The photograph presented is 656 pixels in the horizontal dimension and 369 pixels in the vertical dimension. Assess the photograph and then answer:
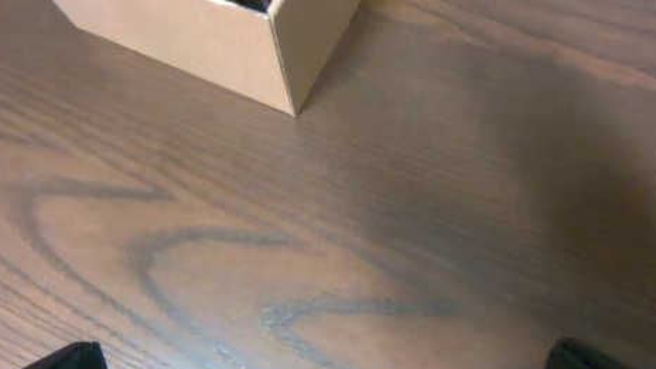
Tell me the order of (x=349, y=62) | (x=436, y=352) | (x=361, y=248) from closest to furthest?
(x=436, y=352)
(x=361, y=248)
(x=349, y=62)

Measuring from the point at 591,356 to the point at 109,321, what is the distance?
0.268 meters

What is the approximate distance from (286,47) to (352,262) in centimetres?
13.0

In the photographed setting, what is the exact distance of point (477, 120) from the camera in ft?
1.010

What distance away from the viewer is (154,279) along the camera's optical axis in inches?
11.03

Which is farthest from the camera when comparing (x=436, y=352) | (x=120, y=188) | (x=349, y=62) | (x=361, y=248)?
(x=349, y=62)

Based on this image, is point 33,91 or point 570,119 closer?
point 570,119

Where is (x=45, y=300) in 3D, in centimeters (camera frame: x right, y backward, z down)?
(-17.6, -27.8, 7.2)

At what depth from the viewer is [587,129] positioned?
11.89 inches

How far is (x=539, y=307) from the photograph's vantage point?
264 millimetres

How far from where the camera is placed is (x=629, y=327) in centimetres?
25.7

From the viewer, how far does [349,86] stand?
0.322 metres

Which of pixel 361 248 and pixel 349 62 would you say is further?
pixel 349 62

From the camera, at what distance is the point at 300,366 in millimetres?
258

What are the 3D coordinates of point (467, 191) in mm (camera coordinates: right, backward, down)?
(88, -291, 5)

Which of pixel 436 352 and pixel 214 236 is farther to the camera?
pixel 214 236

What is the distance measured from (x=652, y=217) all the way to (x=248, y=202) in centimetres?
25.0

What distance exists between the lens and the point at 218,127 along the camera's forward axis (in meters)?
0.315

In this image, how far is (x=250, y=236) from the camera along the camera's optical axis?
0.941ft

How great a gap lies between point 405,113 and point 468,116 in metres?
0.042

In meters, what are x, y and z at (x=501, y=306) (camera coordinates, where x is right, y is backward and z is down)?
(0.101, -0.265, 0.071)

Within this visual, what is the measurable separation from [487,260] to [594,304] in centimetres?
6.5

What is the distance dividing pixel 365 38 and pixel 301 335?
0.688 feet
